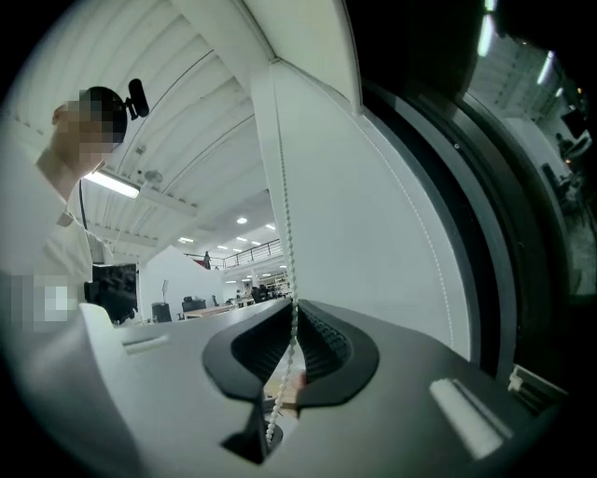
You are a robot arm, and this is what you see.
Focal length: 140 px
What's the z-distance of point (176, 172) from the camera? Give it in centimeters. 132.4
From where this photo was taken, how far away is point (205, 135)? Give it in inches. 43.5
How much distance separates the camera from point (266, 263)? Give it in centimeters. 501.2
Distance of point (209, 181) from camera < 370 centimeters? Yes.
